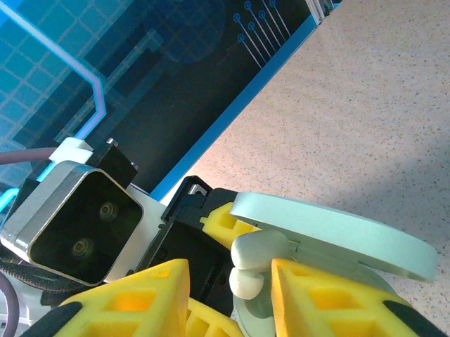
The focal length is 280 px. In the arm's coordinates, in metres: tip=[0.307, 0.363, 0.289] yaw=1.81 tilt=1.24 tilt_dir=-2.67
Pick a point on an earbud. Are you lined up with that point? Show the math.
Earbud: pixel (257, 256)
Going straight down, the gripper lands at: (247, 282)
Error right in the picture ≈ 0.008 m
Error up in the picture ≈ 0.006 m
Picture right, in the arm's axes = (cos(yaw), sin(yaw)) = (cos(1.81), sin(1.81)) = (-0.237, 0.972)
Picture up, in the arm's axes = (-sin(yaw), cos(yaw)) = (-0.972, -0.237)
Move = error right · picture right + error up · picture up = 0.008 · (-0.237, 0.972) + 0.006 · (-0.972, -0.237) = (-0.008, 0.006) m
Target = tip + move = (0.307, 0.363) + (-0.008, 0.006) = (0.299, 0.369) m
Length of the move = √((-0.008)² + 0.006²) = 0.010 m
Lined up (within 0.02 m)? 0.010 < 0.02, so yes
